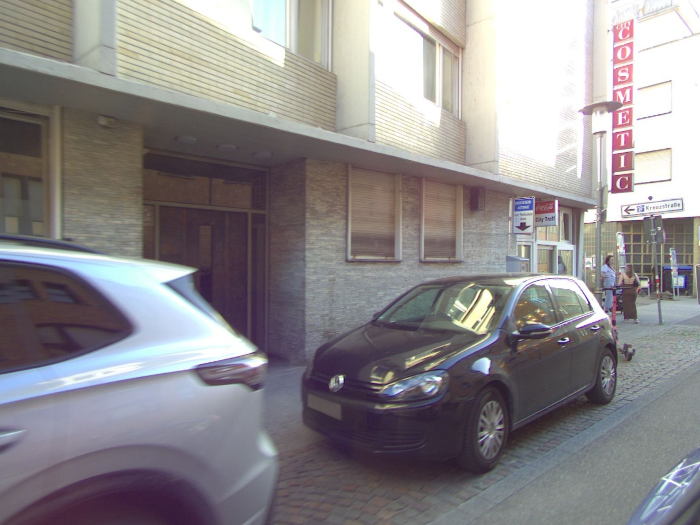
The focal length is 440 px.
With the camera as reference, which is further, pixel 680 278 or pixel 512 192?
pixel 680 278

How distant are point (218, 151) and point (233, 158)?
0.44 m

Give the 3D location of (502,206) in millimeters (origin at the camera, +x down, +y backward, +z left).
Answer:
(-1193, -10075, -3377)

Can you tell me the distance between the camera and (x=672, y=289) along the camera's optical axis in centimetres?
2002

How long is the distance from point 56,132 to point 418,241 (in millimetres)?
5939

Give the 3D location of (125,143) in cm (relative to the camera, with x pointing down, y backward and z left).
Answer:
(-131, -489, 256)

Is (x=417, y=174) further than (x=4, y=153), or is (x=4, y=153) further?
(x=417, y=174)

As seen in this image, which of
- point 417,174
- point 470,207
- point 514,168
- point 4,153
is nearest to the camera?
point 4,153

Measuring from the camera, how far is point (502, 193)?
10.1 meters

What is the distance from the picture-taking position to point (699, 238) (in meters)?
21.2

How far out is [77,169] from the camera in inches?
178

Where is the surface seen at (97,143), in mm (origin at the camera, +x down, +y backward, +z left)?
(-1247, -4648, 2754)

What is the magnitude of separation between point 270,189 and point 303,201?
763mm

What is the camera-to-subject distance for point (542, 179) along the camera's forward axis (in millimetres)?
11031

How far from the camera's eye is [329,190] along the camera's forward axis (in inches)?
276

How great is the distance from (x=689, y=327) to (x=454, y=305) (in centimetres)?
958

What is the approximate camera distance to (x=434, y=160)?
753 cm

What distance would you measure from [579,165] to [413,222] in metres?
7.13

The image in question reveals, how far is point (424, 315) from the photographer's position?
5402 mm

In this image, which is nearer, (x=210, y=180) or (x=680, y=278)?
(x=210, y=180)

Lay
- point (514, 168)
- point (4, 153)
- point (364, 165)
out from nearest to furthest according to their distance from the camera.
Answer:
point (4, 153) → point (364, 165) → point (514, 168)

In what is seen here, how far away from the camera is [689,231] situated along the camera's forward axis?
77.2 feet

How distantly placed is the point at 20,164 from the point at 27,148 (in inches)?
7.9
